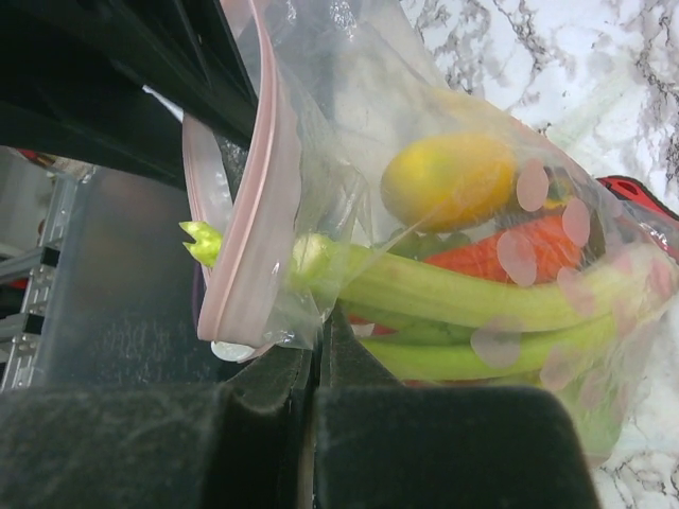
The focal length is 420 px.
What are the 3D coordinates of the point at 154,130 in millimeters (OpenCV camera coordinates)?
(-74, -50, 163)

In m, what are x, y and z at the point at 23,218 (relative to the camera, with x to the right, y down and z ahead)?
(-1.628, -0.193, 2.104)

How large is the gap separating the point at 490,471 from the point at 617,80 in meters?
0.440

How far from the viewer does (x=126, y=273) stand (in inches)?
23.76

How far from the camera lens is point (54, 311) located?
66.1cm

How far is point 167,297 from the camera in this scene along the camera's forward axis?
1.782ft

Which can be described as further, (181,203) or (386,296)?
(181,203)

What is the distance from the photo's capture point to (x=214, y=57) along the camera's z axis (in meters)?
0.163

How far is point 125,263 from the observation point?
61.3 centimetres

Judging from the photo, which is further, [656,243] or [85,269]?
[85,269]

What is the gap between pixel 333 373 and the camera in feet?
0.274

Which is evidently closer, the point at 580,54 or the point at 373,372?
the point at 373,372

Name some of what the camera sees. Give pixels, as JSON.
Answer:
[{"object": "long pale green leek", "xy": [456, 299]}, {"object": "round yellow squash", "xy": [446, 180]}]

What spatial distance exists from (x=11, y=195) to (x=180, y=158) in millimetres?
2499

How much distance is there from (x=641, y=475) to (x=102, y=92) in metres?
0.371

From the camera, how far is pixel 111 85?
161mm

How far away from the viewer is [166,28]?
0.471 feet

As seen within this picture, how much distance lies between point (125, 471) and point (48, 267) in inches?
32.15
